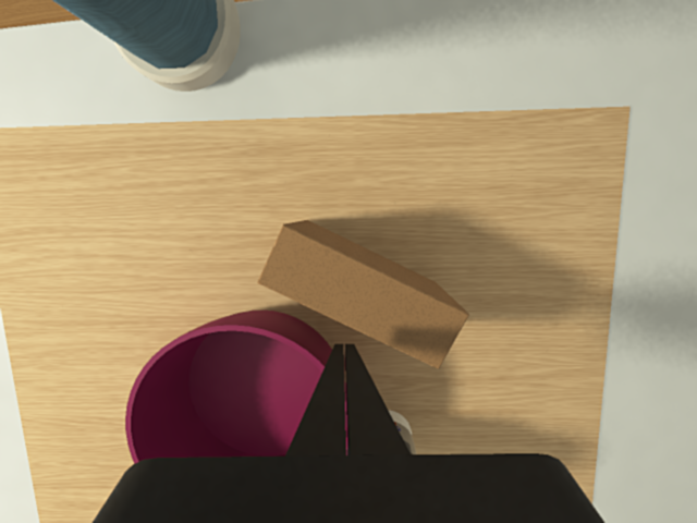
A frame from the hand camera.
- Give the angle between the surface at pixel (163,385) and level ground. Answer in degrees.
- 82 deg
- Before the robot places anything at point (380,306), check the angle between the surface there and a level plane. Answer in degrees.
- 0 deg
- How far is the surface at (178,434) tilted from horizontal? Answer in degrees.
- 81 deg
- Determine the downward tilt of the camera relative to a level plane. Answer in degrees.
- 81 deg
